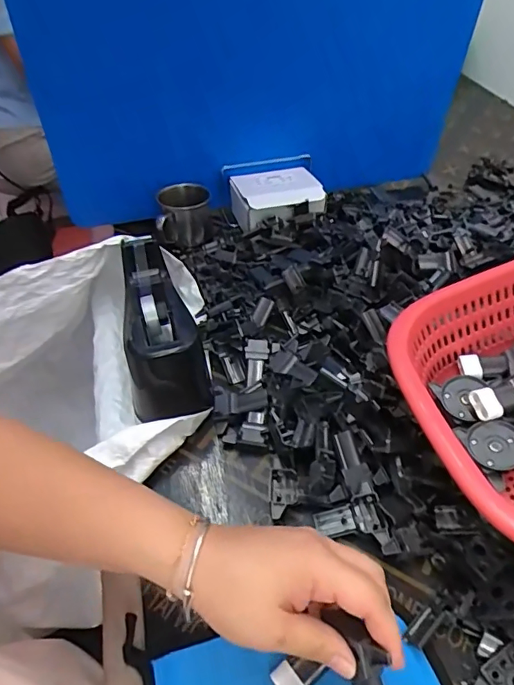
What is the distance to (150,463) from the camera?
0.449 m

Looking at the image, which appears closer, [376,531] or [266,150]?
[376,531]

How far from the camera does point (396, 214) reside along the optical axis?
730mm

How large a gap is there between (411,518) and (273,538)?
18.6 centimetres

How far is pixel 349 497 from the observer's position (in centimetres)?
43.3

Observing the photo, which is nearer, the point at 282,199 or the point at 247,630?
the point at 247,630

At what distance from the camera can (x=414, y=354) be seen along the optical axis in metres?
0.422

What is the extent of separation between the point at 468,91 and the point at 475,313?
0.885 meters

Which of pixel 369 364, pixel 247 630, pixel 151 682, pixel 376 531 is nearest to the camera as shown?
pixel 247 630

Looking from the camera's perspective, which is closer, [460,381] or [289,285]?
[460,381]

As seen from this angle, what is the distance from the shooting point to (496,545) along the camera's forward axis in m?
0.395

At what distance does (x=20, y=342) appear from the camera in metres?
0.550

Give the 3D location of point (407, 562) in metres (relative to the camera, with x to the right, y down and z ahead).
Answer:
(0.126, 0.183, 0.407)

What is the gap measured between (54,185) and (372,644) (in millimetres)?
1373

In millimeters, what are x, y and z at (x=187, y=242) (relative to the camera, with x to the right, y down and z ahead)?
(-102, -147, 721)

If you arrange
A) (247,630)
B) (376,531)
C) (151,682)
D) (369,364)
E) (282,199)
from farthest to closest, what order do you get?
(282,199)
(369,364)
(376,531)
(151,682)
(247,630)

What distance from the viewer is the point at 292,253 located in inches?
26.37

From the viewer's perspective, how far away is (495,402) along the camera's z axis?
1.288 ft

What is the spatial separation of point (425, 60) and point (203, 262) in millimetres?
382

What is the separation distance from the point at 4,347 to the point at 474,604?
0.513m

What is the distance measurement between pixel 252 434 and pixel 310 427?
66 mm

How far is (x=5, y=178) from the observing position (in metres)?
1.379

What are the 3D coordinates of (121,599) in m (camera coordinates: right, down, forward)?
(-0.099, 0.187, 0.355)
